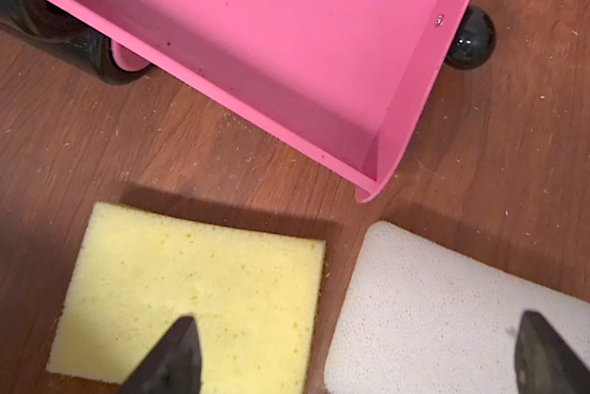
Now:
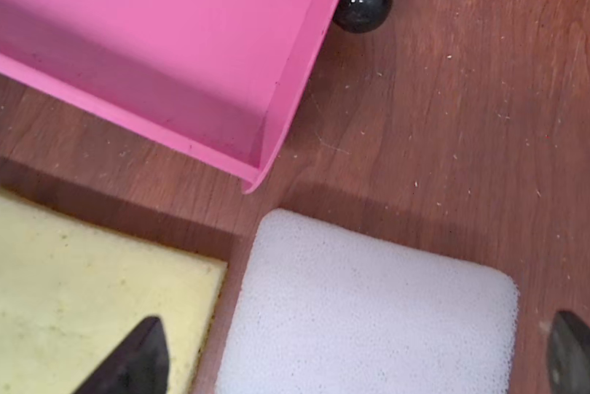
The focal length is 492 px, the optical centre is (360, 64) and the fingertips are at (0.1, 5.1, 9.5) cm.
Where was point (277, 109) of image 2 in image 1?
[389, 130]
